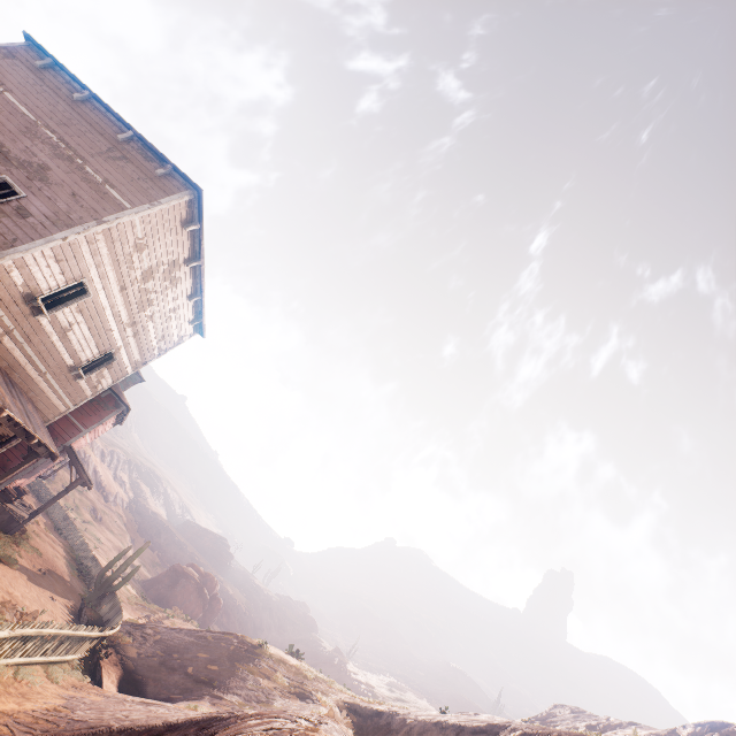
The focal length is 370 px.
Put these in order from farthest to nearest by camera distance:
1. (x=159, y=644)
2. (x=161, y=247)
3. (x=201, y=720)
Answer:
(x=159, y=644) > (x=161, y=247) > (x=201, y=720)

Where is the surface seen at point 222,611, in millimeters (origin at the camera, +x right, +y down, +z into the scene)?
(-23719, 39656, 60000)

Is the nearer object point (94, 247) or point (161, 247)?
point (94, 247)

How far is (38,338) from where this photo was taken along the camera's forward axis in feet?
36.6

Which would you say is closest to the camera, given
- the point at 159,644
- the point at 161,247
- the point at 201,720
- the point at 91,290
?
the point at 201,720

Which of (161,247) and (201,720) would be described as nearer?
(201,720)

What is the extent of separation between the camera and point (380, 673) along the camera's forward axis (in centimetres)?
7288

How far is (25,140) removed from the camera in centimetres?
1055

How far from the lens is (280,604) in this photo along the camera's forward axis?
71.2m

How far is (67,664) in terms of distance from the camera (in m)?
11.2

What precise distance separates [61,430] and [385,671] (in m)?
84.1

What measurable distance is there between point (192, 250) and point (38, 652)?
503 inches

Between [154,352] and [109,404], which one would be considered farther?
[109,404]

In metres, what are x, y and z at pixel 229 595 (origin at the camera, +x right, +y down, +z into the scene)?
(-23.88, 39.13, 63.41)

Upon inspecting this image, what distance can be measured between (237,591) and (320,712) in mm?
63518

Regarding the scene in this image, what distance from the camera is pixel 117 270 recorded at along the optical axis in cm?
1168

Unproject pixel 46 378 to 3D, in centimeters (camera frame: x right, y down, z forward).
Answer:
(-1095, 37, 1254)

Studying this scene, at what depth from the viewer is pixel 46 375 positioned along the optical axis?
12422 mm

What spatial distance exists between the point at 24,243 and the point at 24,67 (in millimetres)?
7724

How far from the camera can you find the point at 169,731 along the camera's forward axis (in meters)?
6.69

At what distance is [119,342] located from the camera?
46.3ft

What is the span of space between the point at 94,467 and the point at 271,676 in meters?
55.3

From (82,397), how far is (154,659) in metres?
11.2
